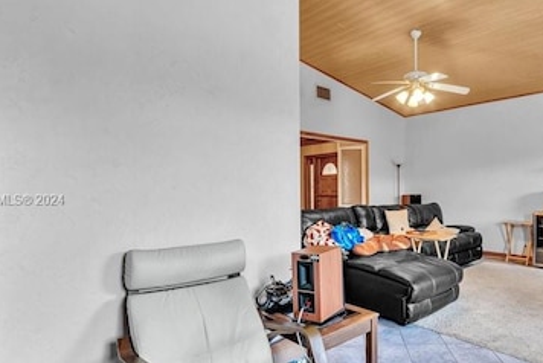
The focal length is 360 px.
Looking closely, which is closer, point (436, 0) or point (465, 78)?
point (436, 0)

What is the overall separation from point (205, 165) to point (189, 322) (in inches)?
33.5

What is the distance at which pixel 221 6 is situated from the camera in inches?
91.7

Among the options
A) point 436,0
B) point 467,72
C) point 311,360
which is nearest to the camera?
point 311,360

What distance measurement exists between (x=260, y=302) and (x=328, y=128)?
4.15m

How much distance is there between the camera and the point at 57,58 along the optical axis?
1915 mm

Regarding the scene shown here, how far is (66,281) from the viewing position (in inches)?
73.9

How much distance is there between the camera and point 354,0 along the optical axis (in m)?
3.77

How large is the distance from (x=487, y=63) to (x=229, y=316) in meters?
4.58

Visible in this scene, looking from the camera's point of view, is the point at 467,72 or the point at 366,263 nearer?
the point at 366,263

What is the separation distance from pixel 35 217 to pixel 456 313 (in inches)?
128

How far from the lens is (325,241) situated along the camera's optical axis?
3434 millimetres

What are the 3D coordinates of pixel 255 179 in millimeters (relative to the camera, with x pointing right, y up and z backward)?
(-63, 7, -2406)

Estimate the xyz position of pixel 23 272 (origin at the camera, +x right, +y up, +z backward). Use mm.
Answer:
(-991, -393, -1817)

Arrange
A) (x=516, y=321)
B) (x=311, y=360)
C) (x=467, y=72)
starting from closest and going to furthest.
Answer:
(x=311, y=360), (x=516, y=321), (x=467, y=72)

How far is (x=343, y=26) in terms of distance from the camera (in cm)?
435

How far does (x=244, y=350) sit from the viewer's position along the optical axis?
6.09 ft

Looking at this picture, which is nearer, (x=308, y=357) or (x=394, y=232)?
(x=308, y=357)

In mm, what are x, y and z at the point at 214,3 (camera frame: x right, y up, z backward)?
(-281, 1017, -2305)

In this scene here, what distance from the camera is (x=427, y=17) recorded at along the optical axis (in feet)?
12.2

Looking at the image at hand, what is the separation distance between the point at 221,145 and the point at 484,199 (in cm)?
516

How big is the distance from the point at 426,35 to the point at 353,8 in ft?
3.17

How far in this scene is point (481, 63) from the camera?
4466mm
